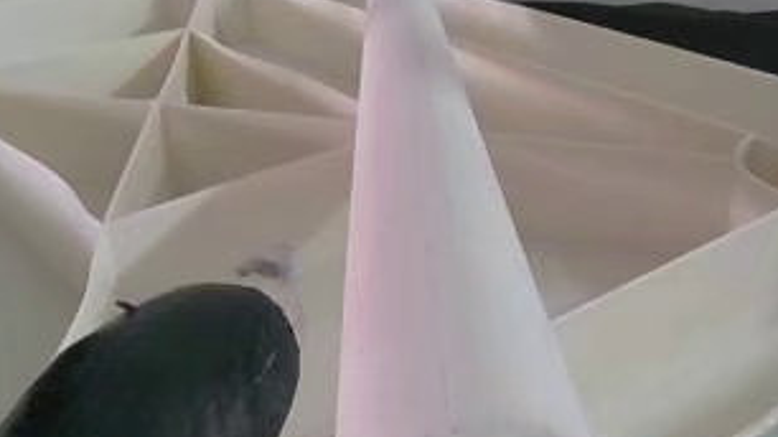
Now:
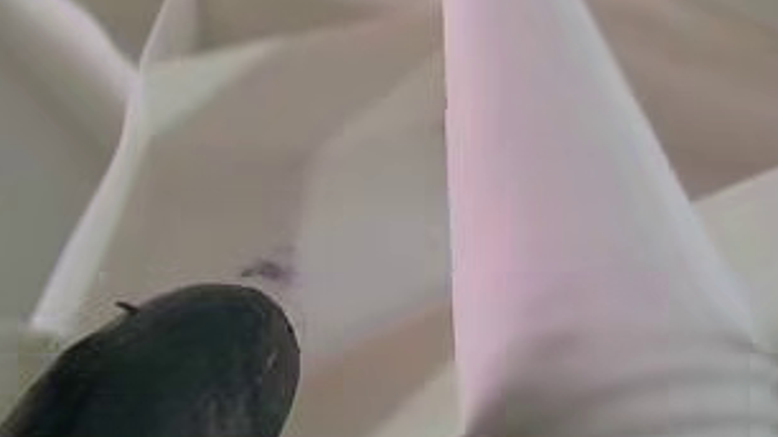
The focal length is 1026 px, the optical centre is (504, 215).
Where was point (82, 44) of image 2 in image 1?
[55, 204]
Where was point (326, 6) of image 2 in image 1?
[279, 144]
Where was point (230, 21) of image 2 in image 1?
[193, 168]
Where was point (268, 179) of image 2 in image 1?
hidden
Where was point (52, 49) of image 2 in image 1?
[30, 210]
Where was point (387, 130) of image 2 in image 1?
[339, 253]
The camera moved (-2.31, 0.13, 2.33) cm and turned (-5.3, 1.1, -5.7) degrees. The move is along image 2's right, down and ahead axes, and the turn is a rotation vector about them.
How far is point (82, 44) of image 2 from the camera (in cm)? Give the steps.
Same point in image 1: (55, 204)
Lens distortion: small
With the camera's turn undone = (55, 204) rotated by (5.3, -1.1, 5.7) degrees = (36, 62)
Disparity in x = 36 - 82 = -46 px
Pixels from centre = 36 - 504 = -468 px
Depth = (focal length * move right - pixels from centre * move ahead) / disparity = (1026 * (-2.31) - (-468) * 2.33) / (-46) = (-2370.06 - (-1090.44)) / (-46) = -1279.62 / (-46) = 27.8 cm
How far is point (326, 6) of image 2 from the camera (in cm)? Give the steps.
Same point in image 1: (279, 144)
Lens distortion: small
With the camera's turn undone = (279, 144) rotated by (5.3, -1.1, 5.7) degrees = (269, 24)
Disparity in x = 269 - 326 = -57 px
Pixels from centre = 269 - 504 = -235 px
Depth = (focal length * move right - pixels from centre * move ahead) / disparity = (1026 * (-2.31) - (-235) * 2.33) / (-57) = (-2370.06 - (-547.55)) / (-57) = -1822.51 / (-57) = 32.0 cm
